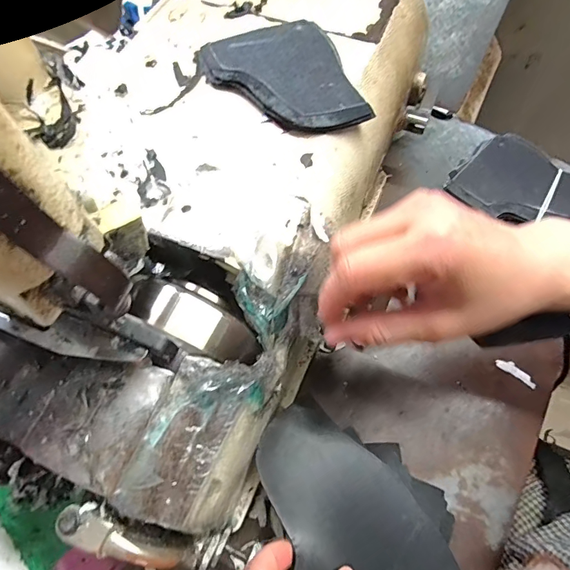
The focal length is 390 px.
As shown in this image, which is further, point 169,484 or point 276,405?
point 276,405

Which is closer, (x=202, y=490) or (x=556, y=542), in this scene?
(x=202, y=490)

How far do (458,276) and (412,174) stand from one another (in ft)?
0.921

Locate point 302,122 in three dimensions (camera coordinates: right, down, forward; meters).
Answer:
(0.012, -0.107, 0.261)

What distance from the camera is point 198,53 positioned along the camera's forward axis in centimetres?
30.1

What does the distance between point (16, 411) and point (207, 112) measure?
217mm

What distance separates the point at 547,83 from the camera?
57.2 cm

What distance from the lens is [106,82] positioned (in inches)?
11.39

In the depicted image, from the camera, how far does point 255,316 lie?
227 millimetres

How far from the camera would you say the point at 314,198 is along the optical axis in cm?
25.5

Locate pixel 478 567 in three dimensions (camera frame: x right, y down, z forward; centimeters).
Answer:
(13.7, 20.0, 27.9)

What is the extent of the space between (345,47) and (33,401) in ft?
1.045

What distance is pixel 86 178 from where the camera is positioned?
0.827 feet

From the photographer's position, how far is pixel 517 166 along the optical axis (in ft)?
1.163

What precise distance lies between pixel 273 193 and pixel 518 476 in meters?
0.282

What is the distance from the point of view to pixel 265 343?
0.227m

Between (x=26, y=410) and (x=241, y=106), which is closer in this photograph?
(x=26, y=410)

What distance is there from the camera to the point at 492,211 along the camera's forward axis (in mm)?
331

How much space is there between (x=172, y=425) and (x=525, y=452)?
277 mm

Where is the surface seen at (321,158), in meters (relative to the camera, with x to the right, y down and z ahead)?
(0.024, -0.084, 0.264)

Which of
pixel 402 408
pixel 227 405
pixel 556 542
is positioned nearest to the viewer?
pixel 227 405

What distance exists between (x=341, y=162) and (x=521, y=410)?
9.84 inches

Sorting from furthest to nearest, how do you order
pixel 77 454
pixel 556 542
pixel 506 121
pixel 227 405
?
1. pixel 506 121
2. pixel 556 542
3. pixel 227 405
4. pixel 77 454
